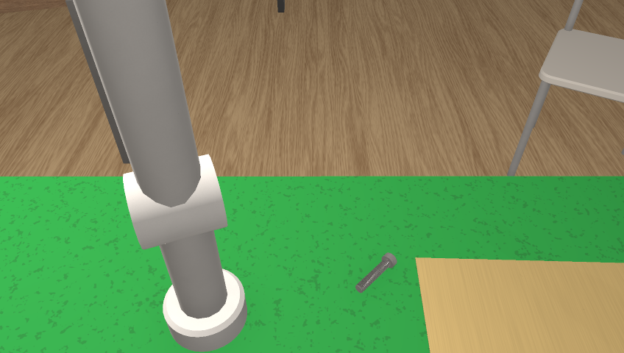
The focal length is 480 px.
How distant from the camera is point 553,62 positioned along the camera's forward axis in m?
1.64

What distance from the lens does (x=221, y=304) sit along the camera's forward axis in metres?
0.44

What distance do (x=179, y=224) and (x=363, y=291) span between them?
22.7cm

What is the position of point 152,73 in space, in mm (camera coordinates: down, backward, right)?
(-57, -262, -88)

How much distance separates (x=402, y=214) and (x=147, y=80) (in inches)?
15.18

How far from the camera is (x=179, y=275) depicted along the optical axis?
39.2 cm

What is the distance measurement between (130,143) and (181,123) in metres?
0.03

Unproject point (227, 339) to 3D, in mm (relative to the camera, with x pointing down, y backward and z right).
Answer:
(152, -444, -79)

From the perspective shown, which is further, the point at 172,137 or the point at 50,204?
the point at 50,204

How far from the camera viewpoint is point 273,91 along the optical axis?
235.6 cm

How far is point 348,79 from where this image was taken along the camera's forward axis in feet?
8.01

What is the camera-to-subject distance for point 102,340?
0.46 m

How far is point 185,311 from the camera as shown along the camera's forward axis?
17.10 inches

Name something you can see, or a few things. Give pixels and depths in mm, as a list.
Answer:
- bolt (377, 271): 500 mm

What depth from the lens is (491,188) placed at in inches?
24.02

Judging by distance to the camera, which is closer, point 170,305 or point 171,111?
point 171,111

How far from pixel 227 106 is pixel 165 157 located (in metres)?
2.01
